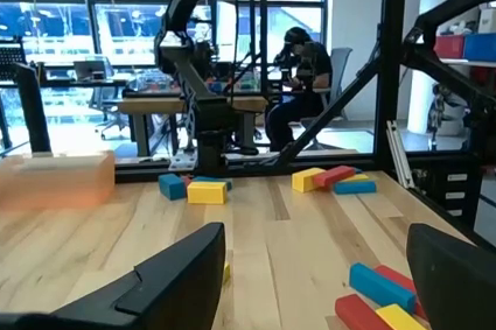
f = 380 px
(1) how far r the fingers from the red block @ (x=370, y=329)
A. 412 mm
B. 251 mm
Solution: B
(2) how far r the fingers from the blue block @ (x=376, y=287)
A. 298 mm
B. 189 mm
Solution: A
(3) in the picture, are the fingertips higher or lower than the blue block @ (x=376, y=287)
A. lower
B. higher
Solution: B
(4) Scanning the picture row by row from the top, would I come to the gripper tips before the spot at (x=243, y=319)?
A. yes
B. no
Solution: A
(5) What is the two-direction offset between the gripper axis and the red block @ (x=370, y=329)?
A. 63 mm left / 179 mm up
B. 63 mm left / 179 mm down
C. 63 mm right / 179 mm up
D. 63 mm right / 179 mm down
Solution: D
